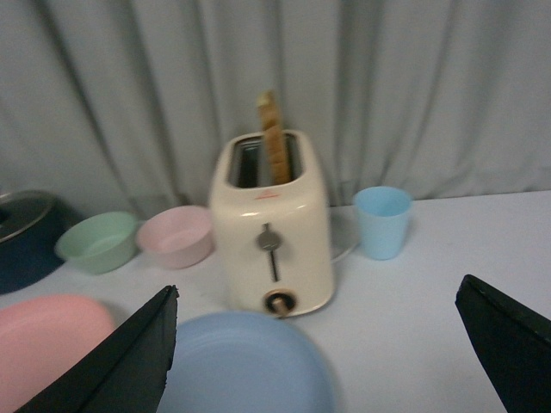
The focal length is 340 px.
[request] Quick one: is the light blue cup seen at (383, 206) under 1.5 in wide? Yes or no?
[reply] no
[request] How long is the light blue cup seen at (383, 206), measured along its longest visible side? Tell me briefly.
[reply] My estimate is 4 in.
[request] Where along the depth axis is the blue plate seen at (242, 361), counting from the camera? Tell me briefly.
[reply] The depth is 15 in.
